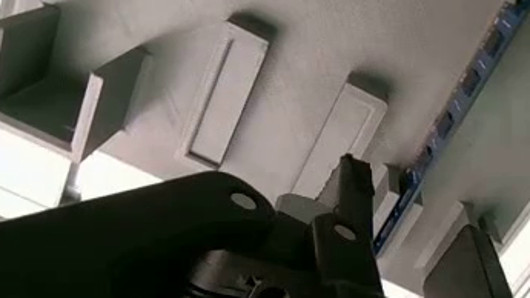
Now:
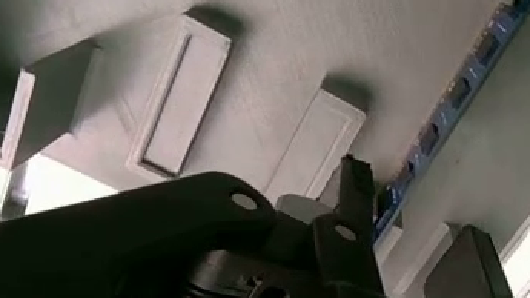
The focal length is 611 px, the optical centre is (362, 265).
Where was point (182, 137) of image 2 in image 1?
[224, 130]
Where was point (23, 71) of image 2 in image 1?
[93, 75]
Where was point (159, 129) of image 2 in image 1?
[203, 124]
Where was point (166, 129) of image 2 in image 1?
[210, 124]
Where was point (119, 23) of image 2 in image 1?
[167, 31]
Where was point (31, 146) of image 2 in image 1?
[94, 142]
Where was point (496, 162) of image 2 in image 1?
[505, 144]
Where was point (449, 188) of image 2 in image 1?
[463, 169]
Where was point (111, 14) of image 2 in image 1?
[160, 23]
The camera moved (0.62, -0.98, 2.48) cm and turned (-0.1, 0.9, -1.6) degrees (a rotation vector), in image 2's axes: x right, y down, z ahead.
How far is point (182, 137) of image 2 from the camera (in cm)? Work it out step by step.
In image 1: (224, 130)
Lens distortion: small
Corrected for the turn = (224, 130) rotated by (0.1, -0.9, 1.6) degrees = (218, 124)
Parallax in x = 218 - 182 = 36 px
Pixels from centre = 218 - 362 = -144 px
Depth = (focal length * move right - pixels from centre * move ahead) / parallax = (611 * 0.62 - (-144) * 2.48) / 36 = (378.82 - (-357.12)) / 36 = 735.94 / 36 = 20.4 cm
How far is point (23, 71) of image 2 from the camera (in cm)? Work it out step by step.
In image 1: (93, 75)
Lens distortion: small
Corrected for the turn = (93, 75) rotated by (0.1, -0.9, 1.6) degrees = (87, 65)
Parallax in x = 87 - 23 = 64 px
Pixels from centre = 87 - 362 = -275 px
Depth = (focal length * move right - pixels from centre * move ahead) / parallax = (611 * 0.62 - (-275) * 2.48) / 64 = (378.82 - (-682)) / 64 = 1060.82 / 64 = 16.6 cm
